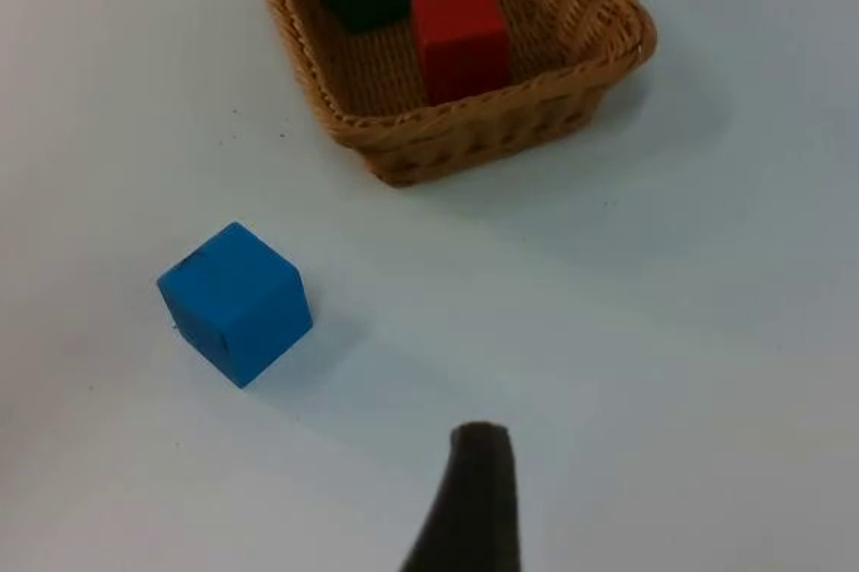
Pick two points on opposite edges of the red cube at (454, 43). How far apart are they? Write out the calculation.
Actual size ≈ 5.2 cm
Opposite edges: (417, 50), (507, 35)
Size in the image = sqrt((507 - 417)^2 + (50 - 35)^2) = 91 px
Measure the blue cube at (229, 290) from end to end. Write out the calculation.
Actual size ≈ 6.5 cm
Opposite edges: (195, 252), (283, 351)
Size in the image = sqrt((283 - 195)^2 + (351 - 252)^2) = 132 px
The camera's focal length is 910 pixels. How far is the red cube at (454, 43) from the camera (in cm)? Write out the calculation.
Distance = focal length * actual size / size in the image = 910 * 5.2 / 91 = 52.0 cm
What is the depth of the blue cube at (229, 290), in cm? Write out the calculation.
Distance = focal length * actual size / size in the image = 910 * 6.5 / 132 = 44.8 cm
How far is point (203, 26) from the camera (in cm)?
64.1
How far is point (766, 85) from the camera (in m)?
0.563
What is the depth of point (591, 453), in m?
0.415
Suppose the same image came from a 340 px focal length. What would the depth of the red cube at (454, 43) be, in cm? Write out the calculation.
Distance = focal length * actual size / size in the image = 340 * 5.2 / 91 = 19.4 cm
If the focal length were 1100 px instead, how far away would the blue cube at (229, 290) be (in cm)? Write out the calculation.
Distance = focal length * actual size / size in the image = 1100 * 6.5 / 132 = 54.2 cm
